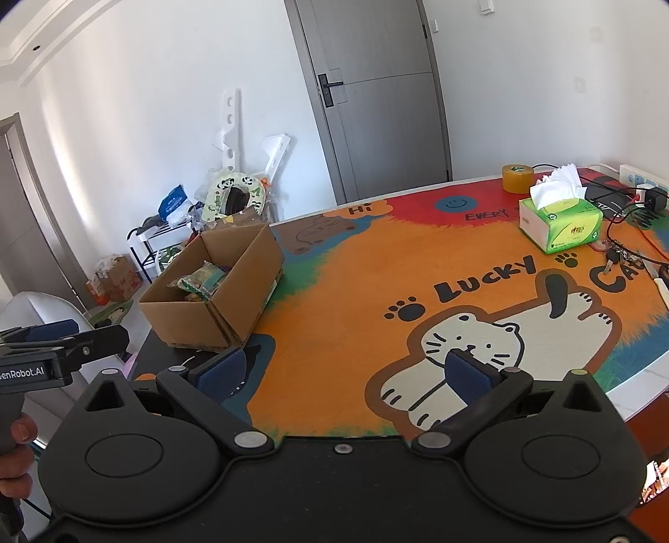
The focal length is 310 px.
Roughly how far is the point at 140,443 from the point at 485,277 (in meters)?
0.43

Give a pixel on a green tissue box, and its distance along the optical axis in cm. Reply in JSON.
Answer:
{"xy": [560, 222], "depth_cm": 37.3}

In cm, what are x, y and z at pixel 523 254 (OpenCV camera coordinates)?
(27.5, -3.4, 42.2)

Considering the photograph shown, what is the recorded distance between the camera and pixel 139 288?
220.7cm

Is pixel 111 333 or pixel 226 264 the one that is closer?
pixel 111 333

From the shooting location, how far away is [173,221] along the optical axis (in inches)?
74.46

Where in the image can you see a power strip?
[644, 178]

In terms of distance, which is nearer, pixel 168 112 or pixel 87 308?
pixel 168 112

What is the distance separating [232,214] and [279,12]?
4.333 feet

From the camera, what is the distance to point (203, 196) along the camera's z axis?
1681mm

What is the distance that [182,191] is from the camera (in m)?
1.93

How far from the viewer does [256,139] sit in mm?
1799

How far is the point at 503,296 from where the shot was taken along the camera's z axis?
1.200 feet

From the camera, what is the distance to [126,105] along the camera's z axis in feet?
5.00

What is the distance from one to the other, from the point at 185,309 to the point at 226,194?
60.15 inches

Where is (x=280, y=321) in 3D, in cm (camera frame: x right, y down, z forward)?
(-8.8, 6.3, 42.9)

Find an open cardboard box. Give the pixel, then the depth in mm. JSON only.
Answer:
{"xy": [209, 311], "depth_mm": 338}

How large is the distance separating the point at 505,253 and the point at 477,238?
64mm

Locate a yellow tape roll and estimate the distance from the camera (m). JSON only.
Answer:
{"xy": [517, 178], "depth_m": 0.577}

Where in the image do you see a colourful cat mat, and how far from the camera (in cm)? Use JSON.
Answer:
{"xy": [356, 267], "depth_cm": 49.6}

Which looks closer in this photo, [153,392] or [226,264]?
[153,392]

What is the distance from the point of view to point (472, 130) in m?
1.48
